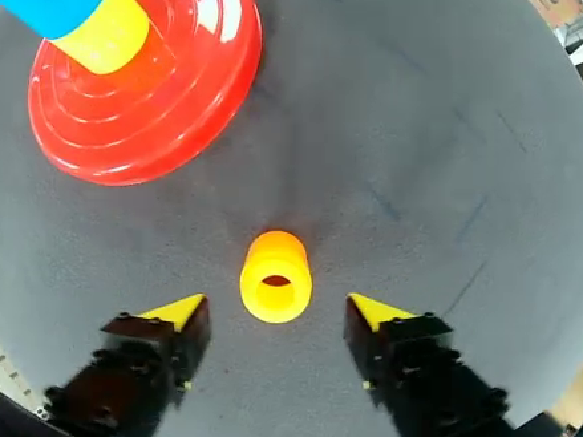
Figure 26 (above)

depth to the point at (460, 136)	152 mm
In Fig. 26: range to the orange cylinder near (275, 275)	113 mm
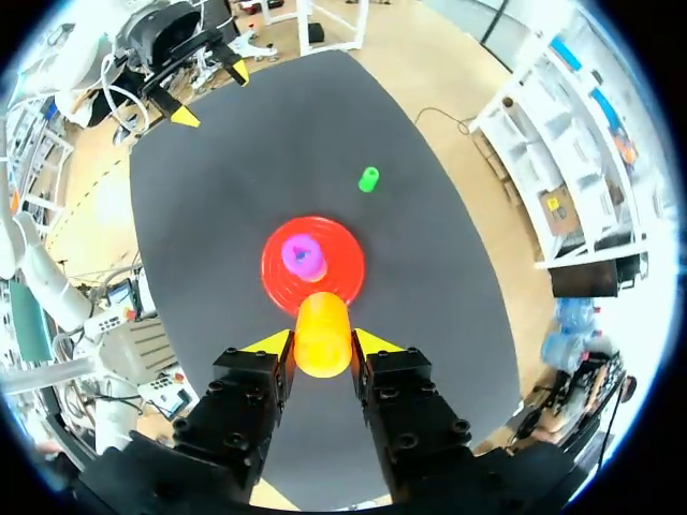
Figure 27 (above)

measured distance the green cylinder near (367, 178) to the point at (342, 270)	158 mm
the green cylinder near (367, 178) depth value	361 mm
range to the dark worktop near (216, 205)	392 mm
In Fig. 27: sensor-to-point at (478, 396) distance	355 mm
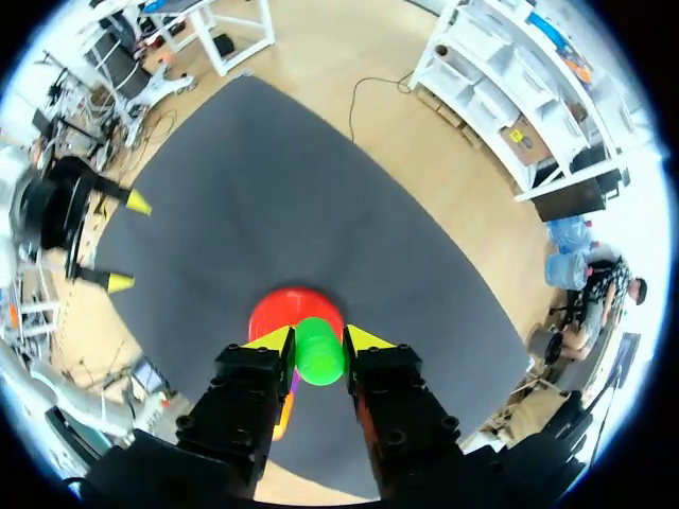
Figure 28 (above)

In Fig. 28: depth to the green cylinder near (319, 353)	97 mm
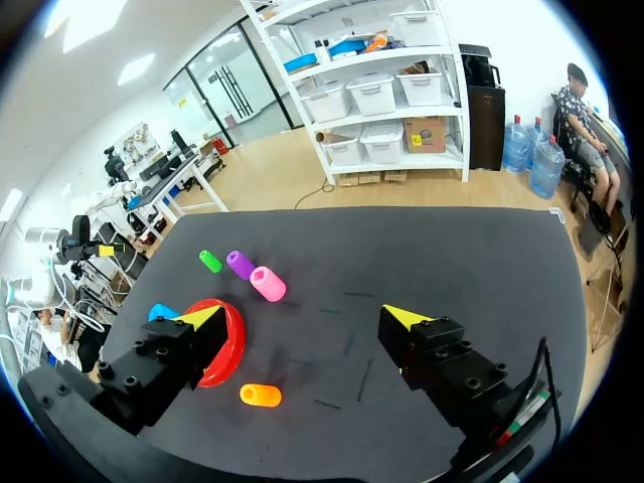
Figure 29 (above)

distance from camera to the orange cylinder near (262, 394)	198 mm
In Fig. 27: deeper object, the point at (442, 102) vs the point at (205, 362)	the point at (442, 102)
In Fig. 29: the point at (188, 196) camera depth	3431 mm
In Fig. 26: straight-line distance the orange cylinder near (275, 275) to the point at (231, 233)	49 mm
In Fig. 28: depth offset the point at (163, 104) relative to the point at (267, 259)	812 mm
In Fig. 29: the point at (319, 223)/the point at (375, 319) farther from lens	the point at (319, 223)
